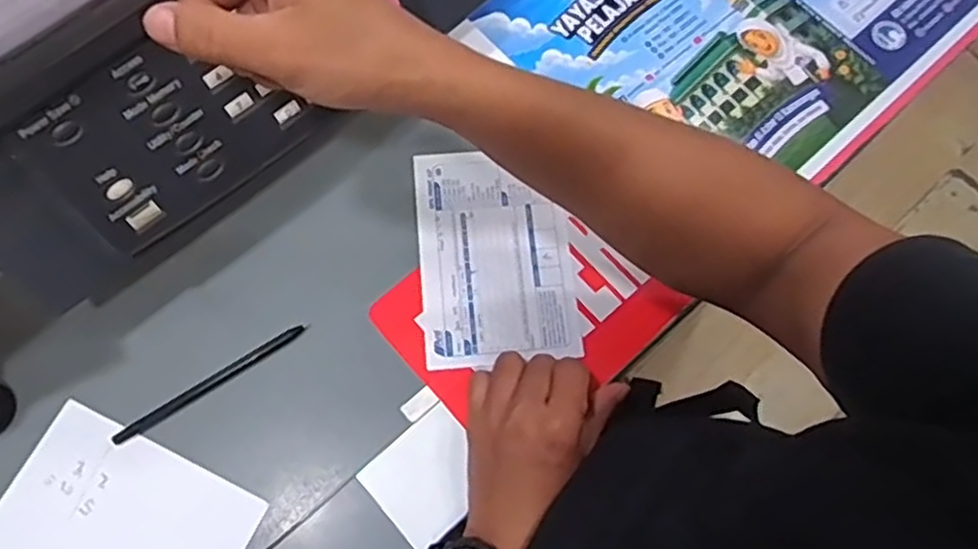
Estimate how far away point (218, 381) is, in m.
0.47
